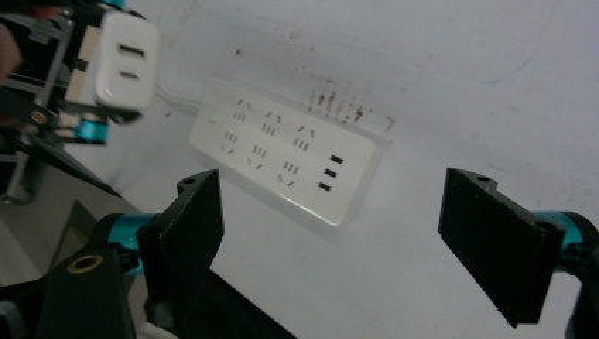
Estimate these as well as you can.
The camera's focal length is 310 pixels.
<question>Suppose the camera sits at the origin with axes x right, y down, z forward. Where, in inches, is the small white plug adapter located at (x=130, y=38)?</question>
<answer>(-3.5, -2.7, 6.3)</answer>
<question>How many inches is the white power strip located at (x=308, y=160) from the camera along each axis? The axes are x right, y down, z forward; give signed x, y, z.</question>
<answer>(0.4, -0.3, 11.7)</answer>
